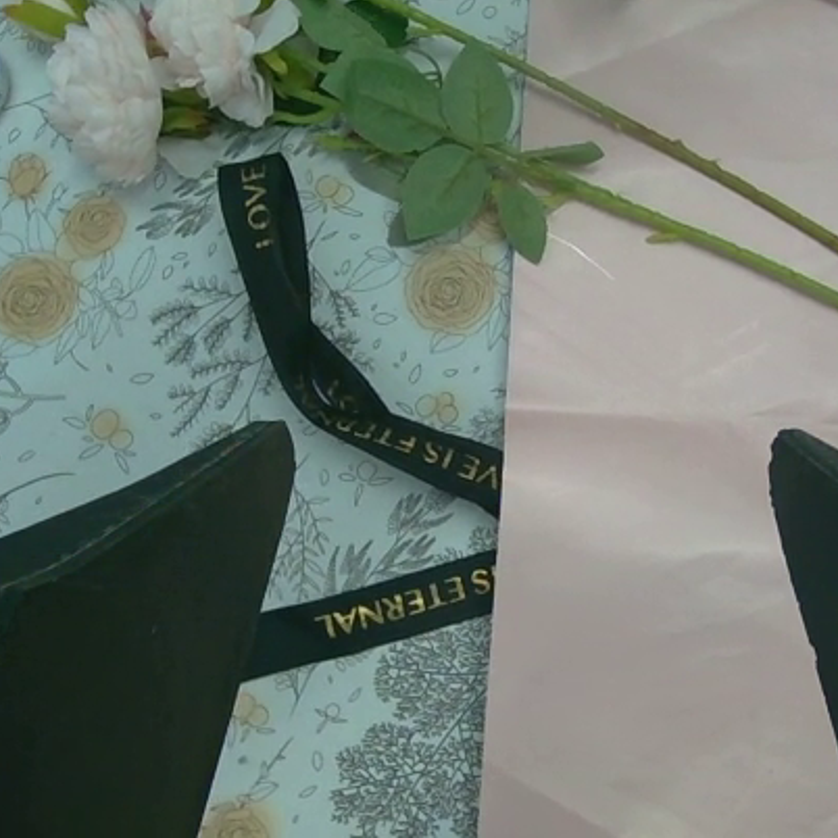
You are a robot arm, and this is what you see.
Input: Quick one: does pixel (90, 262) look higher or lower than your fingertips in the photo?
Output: higher
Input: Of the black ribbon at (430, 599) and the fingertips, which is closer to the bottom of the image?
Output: the black ribbon at (430, 599)
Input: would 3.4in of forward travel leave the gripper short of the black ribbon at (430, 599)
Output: nope
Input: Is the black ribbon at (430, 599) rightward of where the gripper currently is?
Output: nope
